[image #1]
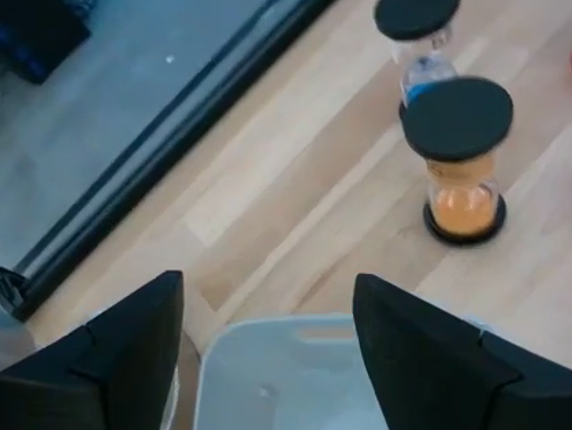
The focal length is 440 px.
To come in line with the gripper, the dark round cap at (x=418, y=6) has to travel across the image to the left.
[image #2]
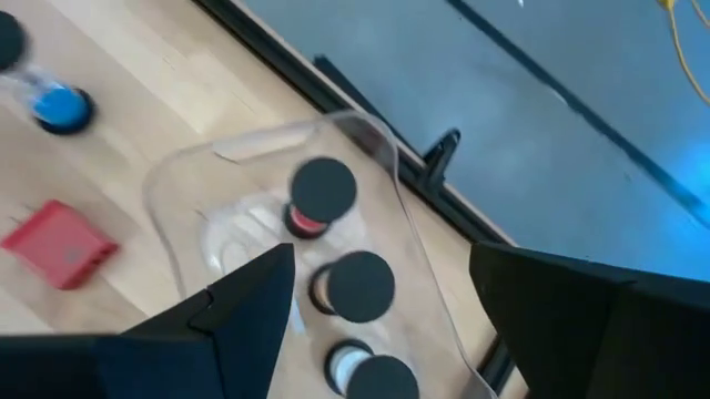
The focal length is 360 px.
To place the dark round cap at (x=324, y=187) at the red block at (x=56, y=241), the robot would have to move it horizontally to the left in the image.
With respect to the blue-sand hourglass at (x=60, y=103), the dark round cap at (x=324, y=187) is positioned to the right in the frame.
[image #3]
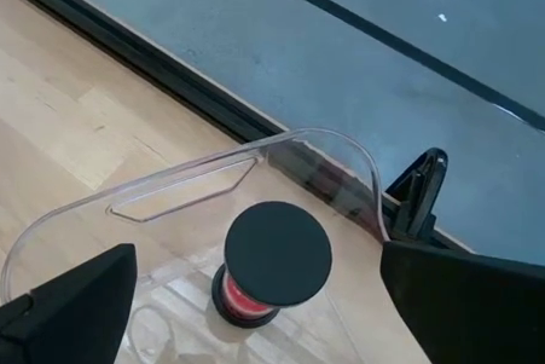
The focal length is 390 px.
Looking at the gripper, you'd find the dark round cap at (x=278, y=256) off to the right in this shot.
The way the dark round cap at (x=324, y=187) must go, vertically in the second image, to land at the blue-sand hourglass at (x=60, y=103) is up.
